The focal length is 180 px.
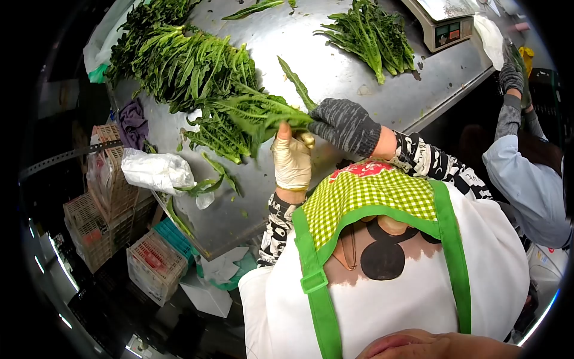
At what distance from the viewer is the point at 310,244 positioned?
0.720 feet

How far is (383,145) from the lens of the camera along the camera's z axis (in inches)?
10.56

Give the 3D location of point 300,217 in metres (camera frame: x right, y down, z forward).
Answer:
(0.005, 0.056, 0.287)

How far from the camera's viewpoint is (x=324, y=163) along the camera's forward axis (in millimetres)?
536

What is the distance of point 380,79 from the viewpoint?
368 millimetres

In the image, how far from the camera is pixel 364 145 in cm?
27.3

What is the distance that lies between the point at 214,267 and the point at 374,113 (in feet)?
4.178

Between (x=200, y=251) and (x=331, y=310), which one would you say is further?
(x=200, y=251)

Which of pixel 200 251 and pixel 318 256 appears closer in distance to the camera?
pixel 318 256

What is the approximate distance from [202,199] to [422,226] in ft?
1.721

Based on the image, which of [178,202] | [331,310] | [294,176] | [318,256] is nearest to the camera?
[331,310]

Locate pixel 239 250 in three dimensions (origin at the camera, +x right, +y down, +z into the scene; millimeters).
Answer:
(-363, 433, 1059)

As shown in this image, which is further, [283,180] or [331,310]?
[283,180]

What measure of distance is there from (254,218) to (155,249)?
112.6 centimetres

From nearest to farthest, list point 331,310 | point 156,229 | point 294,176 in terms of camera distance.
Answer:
point 331,310
point 294,176
point 156,229

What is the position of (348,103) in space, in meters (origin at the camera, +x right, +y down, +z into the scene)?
(0.083, -0.126, 0.269)

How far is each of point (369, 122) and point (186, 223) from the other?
65.0 centimetres

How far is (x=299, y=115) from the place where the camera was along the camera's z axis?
0.973 ft

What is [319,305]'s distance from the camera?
157 mm

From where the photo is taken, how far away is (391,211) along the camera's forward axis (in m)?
0.168

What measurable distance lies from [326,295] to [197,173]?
511 millimetres

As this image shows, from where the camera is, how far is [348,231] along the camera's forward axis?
0.720 feet

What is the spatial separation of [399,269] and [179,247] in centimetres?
151.9
